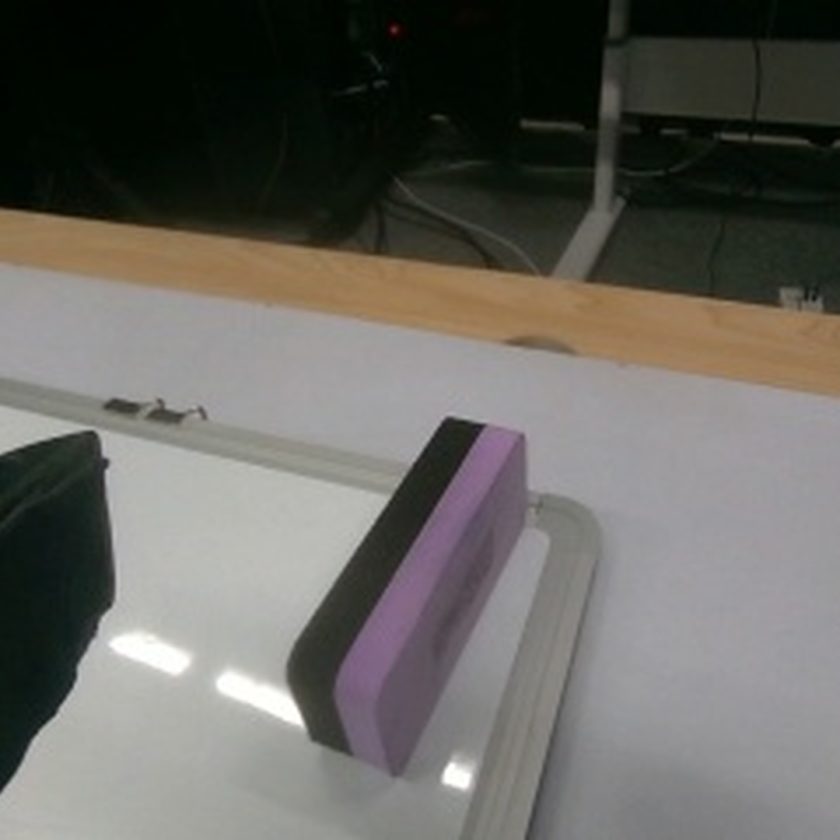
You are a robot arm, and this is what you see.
Lengthwise, the eraser at (x=418, y=596) comes in at around 4.4 inches.
